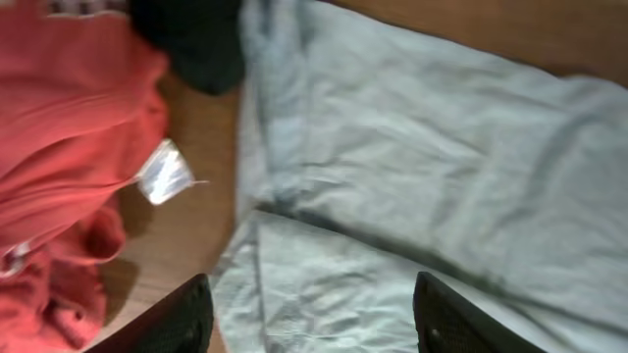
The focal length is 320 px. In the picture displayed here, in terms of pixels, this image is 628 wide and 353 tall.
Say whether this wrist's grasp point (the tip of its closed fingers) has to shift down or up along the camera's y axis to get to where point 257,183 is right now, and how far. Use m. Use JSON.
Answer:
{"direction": "up", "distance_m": 0.029}

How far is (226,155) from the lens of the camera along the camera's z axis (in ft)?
0.733

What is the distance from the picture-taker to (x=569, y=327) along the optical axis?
237 millimetres

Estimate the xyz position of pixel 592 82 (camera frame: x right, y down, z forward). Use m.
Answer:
(0.195, -0.066, 0.221)

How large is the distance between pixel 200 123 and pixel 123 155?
0.175 feet

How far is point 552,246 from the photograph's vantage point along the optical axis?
0.231 metres

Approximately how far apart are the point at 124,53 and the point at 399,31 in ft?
0.564

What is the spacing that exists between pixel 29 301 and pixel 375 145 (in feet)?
0.777

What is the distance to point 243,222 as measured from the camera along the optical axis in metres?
0.228

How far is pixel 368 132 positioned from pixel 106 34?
165mm

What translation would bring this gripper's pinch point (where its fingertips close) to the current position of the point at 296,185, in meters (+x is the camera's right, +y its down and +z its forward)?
(-0.012, -0.028, 0.131)

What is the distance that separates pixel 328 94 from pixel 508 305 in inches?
8.06

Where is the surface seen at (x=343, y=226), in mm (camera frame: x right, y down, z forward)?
(21, 35, 229)

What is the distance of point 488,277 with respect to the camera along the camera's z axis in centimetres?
23.3

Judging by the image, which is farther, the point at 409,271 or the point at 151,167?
the point at 409,271

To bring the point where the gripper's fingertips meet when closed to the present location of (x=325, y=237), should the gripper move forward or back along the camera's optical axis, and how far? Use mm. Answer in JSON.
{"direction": "forward", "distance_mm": 134}

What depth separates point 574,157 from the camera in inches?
8.88

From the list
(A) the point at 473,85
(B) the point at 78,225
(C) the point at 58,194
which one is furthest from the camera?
(A) the point at 473,85

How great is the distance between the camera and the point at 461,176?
226 millimetres

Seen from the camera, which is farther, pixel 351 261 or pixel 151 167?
pixel 351 261

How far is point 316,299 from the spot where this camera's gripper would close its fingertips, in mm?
149

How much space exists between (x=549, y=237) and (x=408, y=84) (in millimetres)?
152

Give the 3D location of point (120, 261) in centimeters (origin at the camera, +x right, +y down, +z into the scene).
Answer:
(-14.1, 6.1, 23.0)

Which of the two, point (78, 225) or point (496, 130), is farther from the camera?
point (496, 130)

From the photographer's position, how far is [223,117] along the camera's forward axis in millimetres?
221

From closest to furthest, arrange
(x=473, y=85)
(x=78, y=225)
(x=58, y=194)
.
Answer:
1. (x=58, y=194)
2. (x=78, y=225)
3. (x=473, y=85)

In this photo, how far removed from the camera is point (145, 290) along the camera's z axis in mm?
232
